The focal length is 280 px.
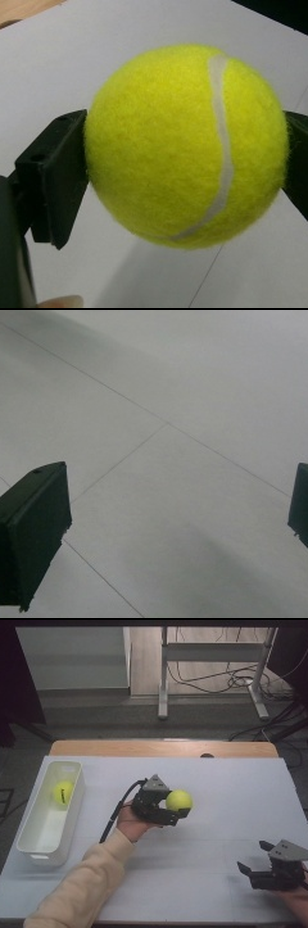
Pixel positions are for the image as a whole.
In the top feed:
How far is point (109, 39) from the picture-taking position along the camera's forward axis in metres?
0.31

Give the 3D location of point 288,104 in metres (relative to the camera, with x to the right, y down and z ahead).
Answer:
(0.142, -0.052, 0.289)

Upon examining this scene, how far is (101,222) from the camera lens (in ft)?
0.61

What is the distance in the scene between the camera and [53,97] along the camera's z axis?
25.0 centimetres

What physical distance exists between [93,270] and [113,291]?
18 mm

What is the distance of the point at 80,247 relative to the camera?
17.7 cm

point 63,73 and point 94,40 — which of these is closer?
point 63,73

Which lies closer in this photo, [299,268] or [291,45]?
[299,268]

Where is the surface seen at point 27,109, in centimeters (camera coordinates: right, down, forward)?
(-10.7, -3.7, 23.9)

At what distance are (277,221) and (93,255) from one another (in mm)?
135

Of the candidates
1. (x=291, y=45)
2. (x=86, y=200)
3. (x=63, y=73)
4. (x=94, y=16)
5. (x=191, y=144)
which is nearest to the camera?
(x=191, y=144)

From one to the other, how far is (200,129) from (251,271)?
15.2cm

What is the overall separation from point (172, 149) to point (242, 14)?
0.41 m

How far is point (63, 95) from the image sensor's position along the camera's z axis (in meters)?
0.25

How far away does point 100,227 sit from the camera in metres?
0.18

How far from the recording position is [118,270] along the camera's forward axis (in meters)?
0.17

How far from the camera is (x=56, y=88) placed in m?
0.26
